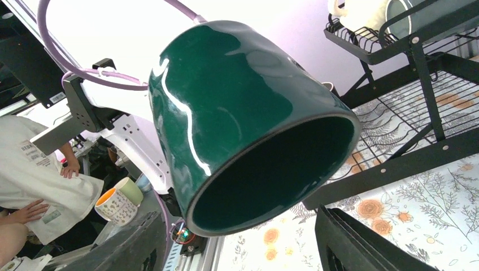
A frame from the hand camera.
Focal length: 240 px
- fingertips to the dark green mug located at 258,131: 4mm right; 40mm up; 0mm forward
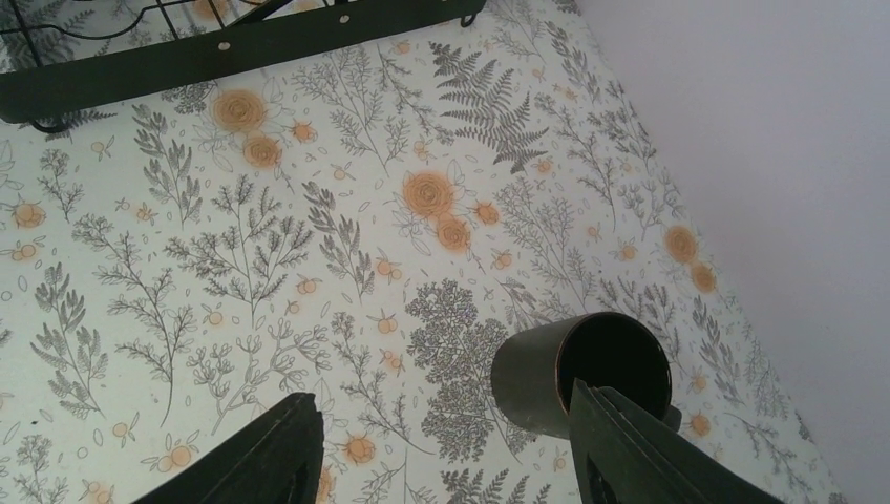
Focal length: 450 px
- fingertips to the rack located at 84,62: 248mm left; 61mm up; 242mm forward
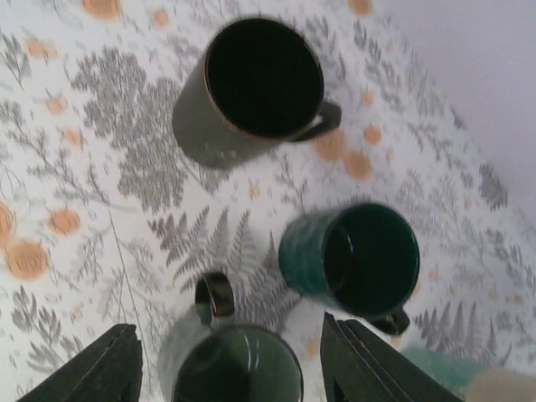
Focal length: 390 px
- fingertips to the dark mug handle located at 330,111: 63mm right; 14mm up; 210mm forward
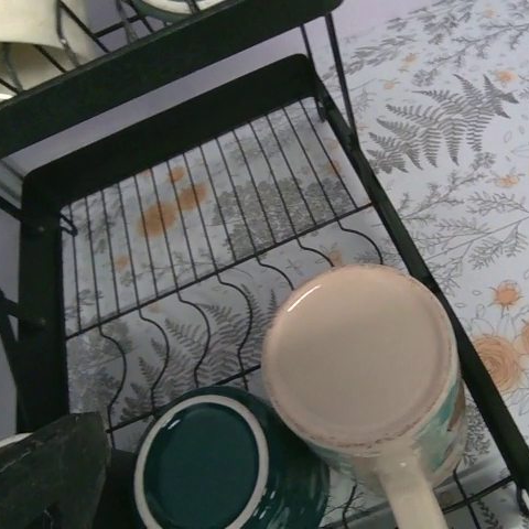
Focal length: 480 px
- fingertips to the dark green cup located at 228,473: 44mm left; 111mm down; 87mm forward
